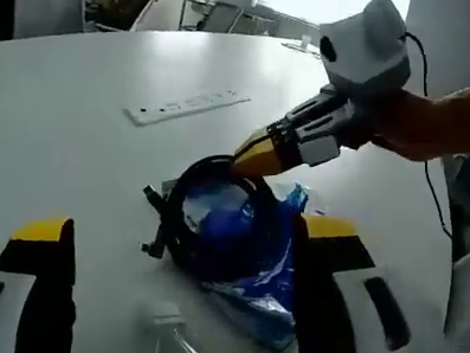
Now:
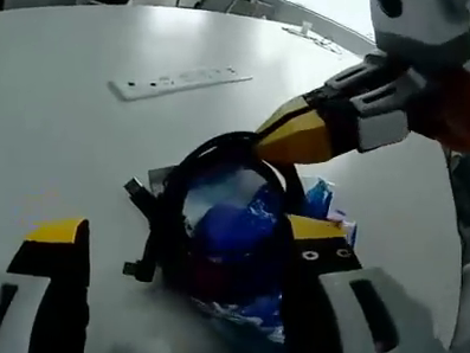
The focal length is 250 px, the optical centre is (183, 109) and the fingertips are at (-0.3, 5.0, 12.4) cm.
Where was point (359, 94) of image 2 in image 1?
[305, 124]
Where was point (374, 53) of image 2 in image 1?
[326, 88]
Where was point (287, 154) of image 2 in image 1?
[255, 170]
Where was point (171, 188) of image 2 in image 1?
[173, 195]
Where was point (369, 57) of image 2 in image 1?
[323, 91]
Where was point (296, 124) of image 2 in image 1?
[257, 149]
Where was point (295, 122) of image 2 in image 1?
[257, 147]
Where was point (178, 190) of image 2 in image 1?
[179, 196]
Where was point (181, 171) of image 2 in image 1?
[180, 183]
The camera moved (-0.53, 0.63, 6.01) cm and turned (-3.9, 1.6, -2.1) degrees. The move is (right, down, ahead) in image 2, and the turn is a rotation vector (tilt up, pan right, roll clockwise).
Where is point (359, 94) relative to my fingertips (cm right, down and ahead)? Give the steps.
In image 1: (305, 124)
Lens distortion: too large to triangulate
Depth: about 13.6 cm
Right of the camera: about 11.6 cm
Down from the camera: about -1.0 cm
From the fingertips = (right, down, depth) - fingertips = (11.6, -1.0, 13.6) - (-0.3, 5.0, 12.4) = (11.9, -6.0, 1.2) cm
Between the fingers? no
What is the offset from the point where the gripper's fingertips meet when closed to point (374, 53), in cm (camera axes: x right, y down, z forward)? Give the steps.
In image 1: (326, 88)
Lens distortion: too large to triangulate
Depth: about 15.1 cm
Right of the camera: about 15.0 cm
Down from the camera: about -4.4 cm
From the fingertips = (right, down, depth) - fingertips = (15.0, -4.4, 15.1) - (-0.3, 5.0, 12.4) = (15.3, -9.4, 2.7) cm
Between the fingers? no
